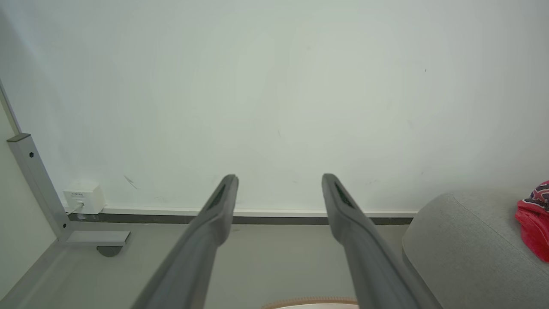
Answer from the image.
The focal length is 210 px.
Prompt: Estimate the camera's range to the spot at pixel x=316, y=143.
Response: 675 mm

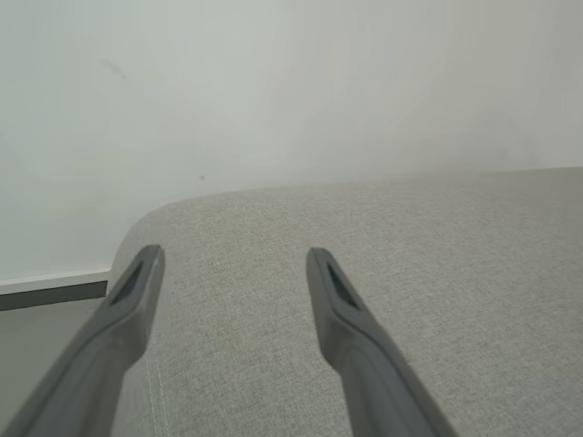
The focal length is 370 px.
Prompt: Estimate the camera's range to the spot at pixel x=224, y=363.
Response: 225 mm

